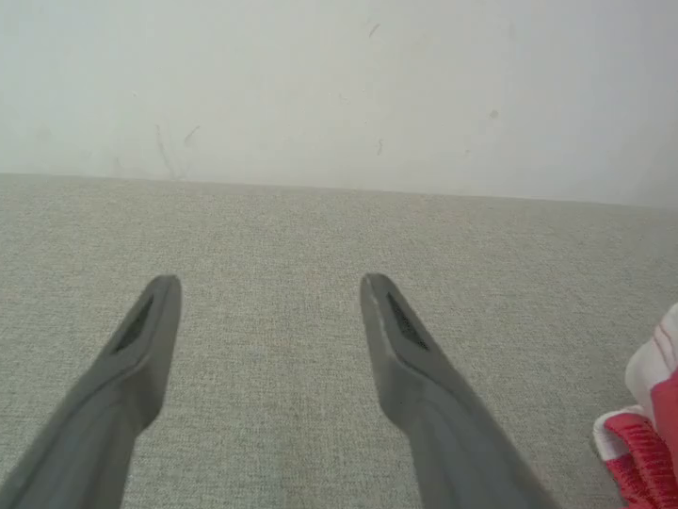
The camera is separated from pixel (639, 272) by 0.343 m.
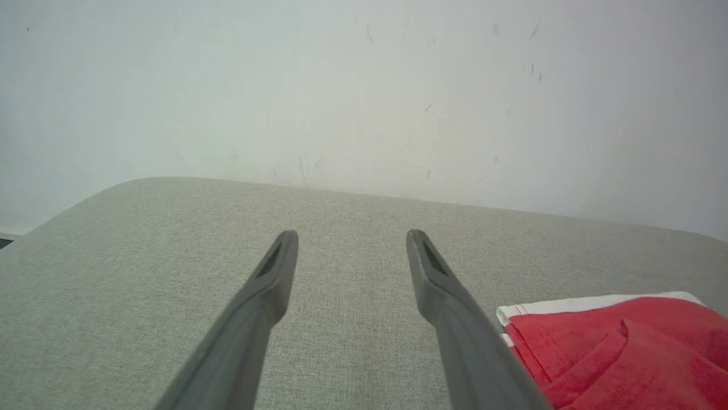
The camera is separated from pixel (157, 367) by 0.181 m.
